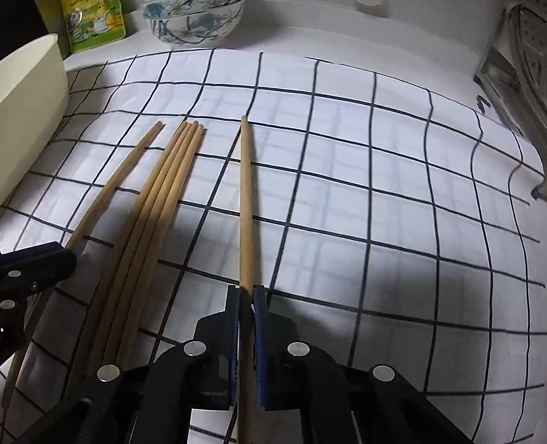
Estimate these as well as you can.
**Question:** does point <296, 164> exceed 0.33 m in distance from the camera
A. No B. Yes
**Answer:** A. No

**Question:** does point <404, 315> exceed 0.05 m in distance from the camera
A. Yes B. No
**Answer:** A. Yes

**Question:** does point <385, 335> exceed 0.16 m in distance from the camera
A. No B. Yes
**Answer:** A. No

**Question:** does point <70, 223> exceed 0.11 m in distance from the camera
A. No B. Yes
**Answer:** B. Yes

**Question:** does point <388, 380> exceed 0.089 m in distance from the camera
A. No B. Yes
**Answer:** A. No

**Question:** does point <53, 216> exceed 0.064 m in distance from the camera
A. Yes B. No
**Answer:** A. Yes

